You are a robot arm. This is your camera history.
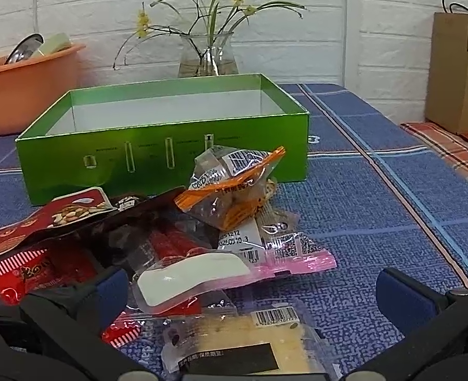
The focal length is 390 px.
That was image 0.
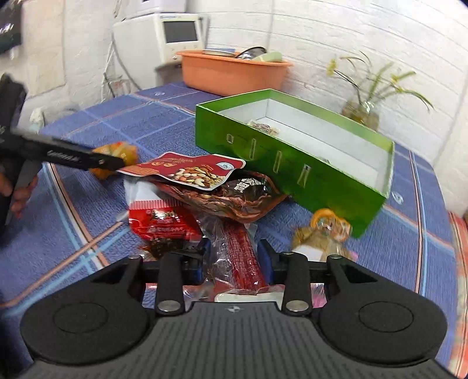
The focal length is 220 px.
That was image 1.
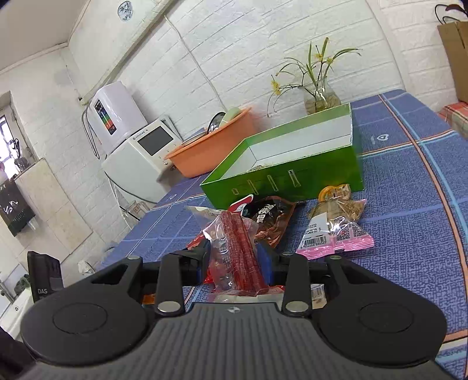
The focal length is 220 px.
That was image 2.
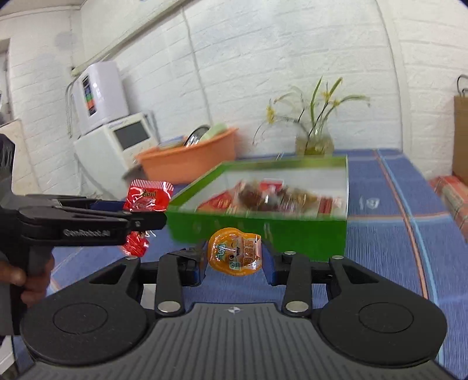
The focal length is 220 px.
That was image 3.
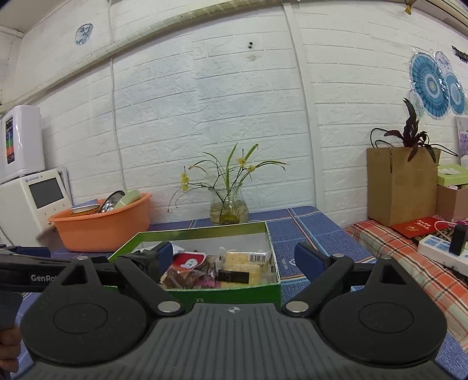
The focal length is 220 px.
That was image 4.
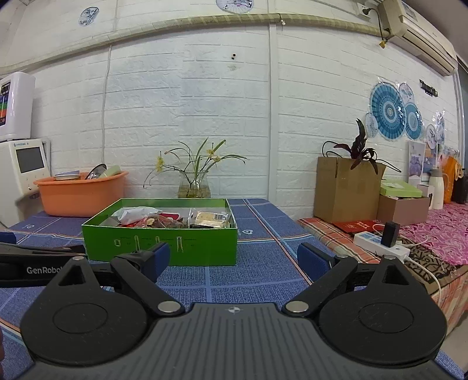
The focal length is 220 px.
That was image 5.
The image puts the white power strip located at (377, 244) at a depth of 51.3 cm.
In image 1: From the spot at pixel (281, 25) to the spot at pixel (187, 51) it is 32.6 cm.
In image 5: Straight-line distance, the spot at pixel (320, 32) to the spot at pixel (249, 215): 88.2 cm.
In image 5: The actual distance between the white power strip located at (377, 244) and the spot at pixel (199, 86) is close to 80.0 cm.
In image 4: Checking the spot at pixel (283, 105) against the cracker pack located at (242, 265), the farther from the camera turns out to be the spot at pixel (283, 105).
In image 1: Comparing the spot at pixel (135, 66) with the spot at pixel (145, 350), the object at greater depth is the spot at pixel (135, 66).
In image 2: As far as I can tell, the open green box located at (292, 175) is 29.6 cm from the camera.
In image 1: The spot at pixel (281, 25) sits 55.9 cm from the camera.
